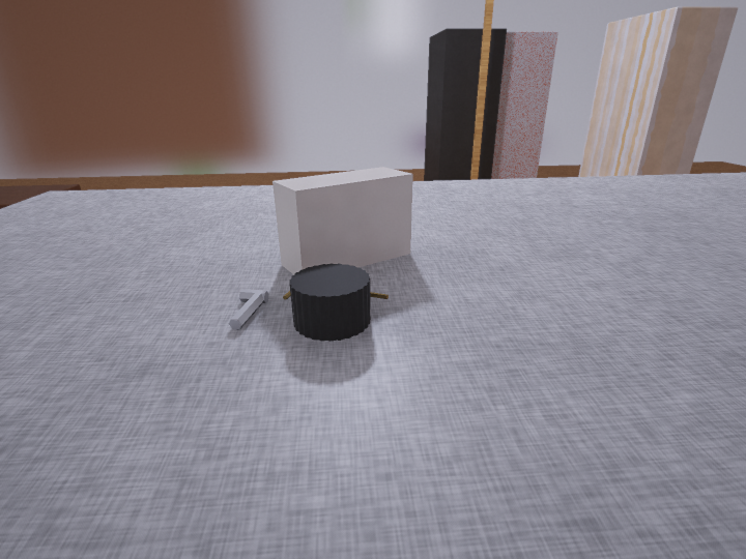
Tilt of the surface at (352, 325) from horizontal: 90°
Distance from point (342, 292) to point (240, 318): 6.9 cm
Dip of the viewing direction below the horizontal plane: 24°
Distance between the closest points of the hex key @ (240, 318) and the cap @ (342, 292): 2.7 cm
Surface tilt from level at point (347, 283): 0°
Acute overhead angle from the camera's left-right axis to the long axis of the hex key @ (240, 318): 81°
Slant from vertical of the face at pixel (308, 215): 0°
